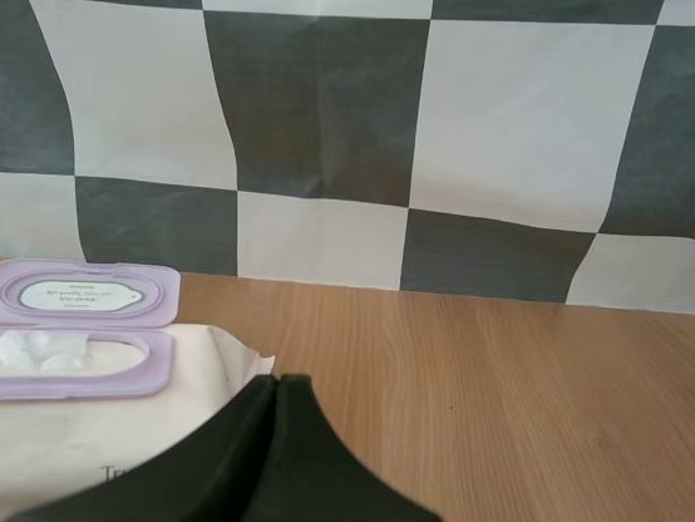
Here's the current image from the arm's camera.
* **camera-to-surface at (665, 457) distance:** 12.1 inches
* **the surface at (528, 402)–the pack at (47, 444) distance:** 11.6 inches
* **the surface at (528, 402) range from camera:** 13.6 inches
